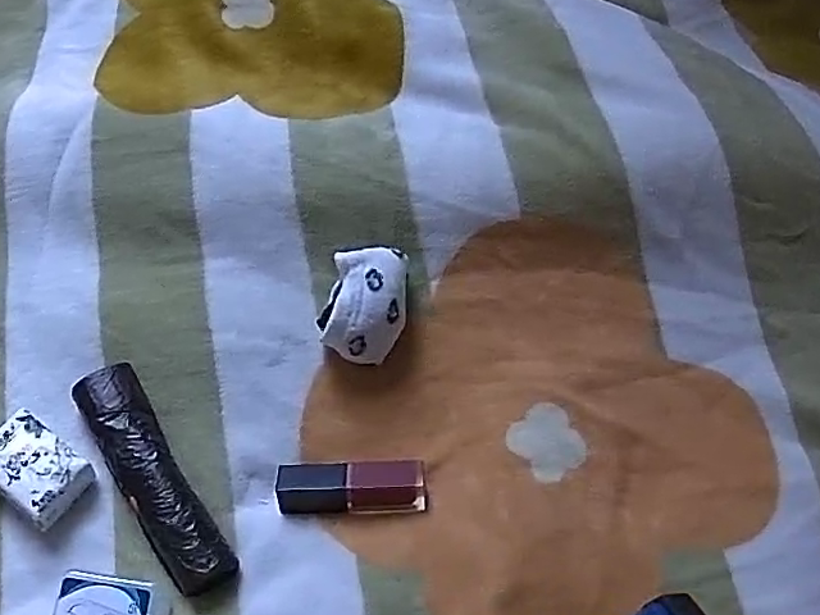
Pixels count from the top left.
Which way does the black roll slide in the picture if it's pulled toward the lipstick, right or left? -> right
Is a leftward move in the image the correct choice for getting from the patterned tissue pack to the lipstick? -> no
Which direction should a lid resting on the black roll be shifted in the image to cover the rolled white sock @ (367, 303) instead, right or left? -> right
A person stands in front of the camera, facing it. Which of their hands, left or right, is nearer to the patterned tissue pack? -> right
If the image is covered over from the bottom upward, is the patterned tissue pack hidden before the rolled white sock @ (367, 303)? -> yes
